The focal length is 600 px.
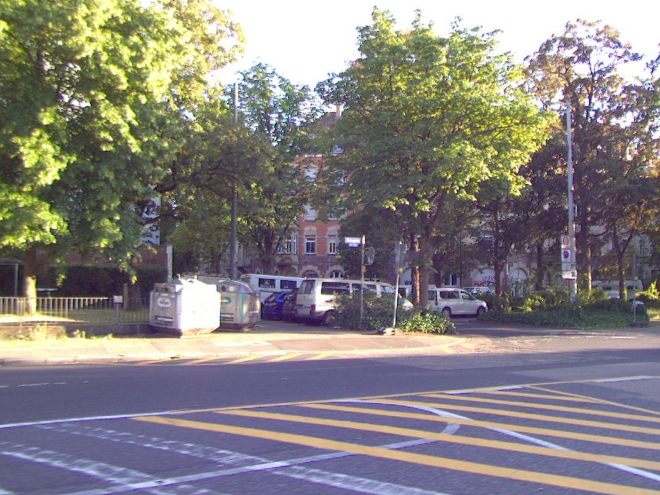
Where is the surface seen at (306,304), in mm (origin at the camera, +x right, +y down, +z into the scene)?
(-907, 2134, 23536)

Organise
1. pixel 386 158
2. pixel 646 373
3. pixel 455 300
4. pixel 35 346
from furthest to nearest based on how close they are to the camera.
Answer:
pixel 455 300
pixel 386 158
pixel 35 346
pixel 646 373

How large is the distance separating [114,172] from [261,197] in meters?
17.0

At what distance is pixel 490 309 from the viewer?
31595mm

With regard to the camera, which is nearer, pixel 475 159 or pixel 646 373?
pixel 646 373

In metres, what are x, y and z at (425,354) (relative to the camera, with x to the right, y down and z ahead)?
(2.26, 2.42, 14.14)

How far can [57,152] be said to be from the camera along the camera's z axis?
1753 cm

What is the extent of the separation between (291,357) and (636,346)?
9280 millimetres

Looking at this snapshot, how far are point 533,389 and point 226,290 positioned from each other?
12983 millimetres

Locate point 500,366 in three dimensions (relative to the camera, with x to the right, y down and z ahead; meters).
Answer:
(3.29, 2.20, 11.49)

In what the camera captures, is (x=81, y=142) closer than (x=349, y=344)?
No

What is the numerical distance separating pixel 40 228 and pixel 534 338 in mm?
14875

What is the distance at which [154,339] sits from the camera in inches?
627

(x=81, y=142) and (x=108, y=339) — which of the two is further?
(x=81, y=142)

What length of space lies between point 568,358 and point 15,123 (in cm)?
1530

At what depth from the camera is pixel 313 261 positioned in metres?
64.7

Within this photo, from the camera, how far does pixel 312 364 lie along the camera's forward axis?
457 inches

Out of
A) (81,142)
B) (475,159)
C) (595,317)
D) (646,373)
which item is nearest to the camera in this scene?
(646,373)

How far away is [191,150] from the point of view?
22059mm

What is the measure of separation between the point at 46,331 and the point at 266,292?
14.5 meters

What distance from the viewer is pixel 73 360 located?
41.0 ft

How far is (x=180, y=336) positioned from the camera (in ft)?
56.6

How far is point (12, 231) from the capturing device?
53.3ft
